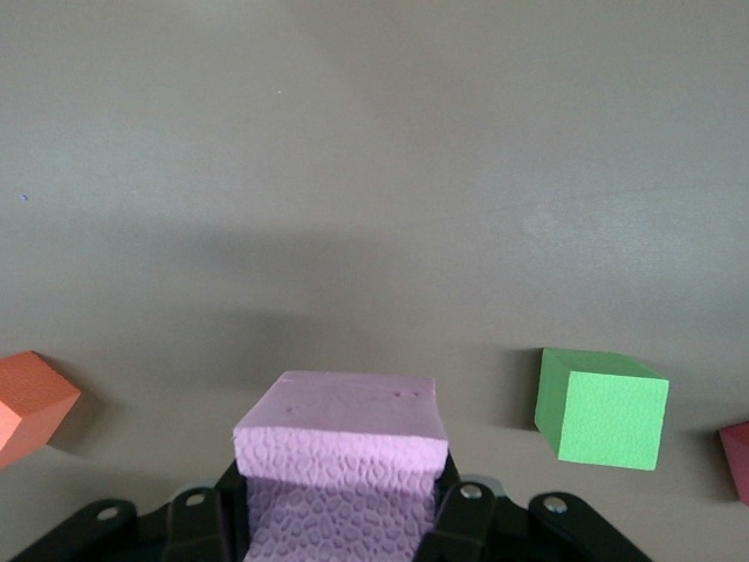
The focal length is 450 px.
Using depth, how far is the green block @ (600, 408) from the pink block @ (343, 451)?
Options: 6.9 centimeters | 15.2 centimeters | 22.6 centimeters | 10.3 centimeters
22.6 centimeters

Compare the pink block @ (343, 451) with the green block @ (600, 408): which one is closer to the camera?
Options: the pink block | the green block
the pink block

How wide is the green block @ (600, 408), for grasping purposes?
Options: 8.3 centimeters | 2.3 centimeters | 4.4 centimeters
8.3 centimeters

